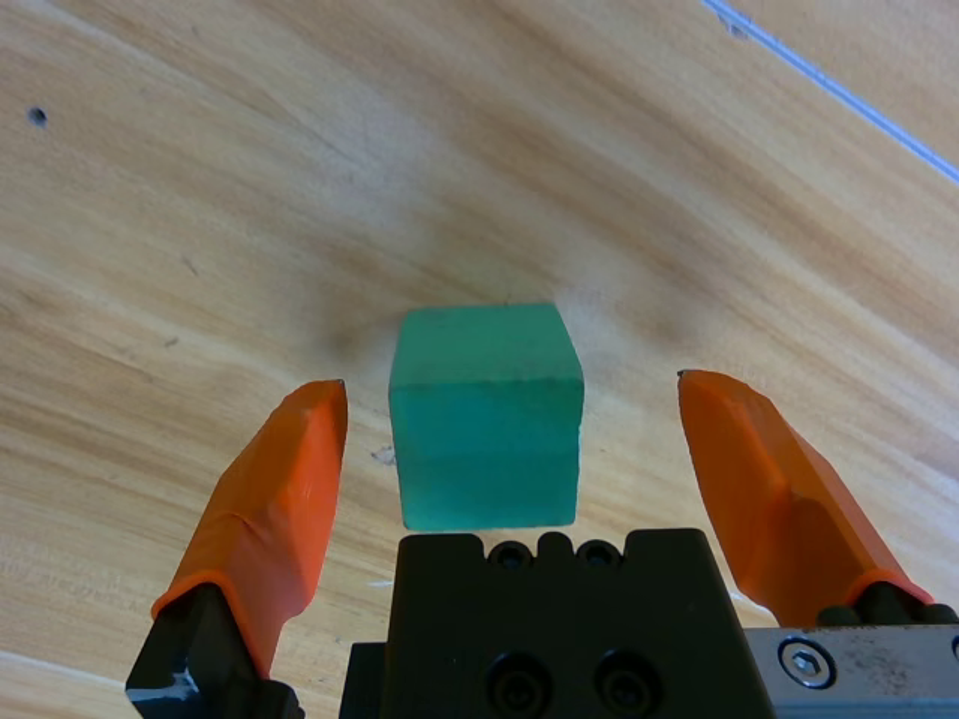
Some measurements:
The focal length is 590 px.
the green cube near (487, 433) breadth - 4.0cm.
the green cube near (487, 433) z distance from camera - 12.6cm.
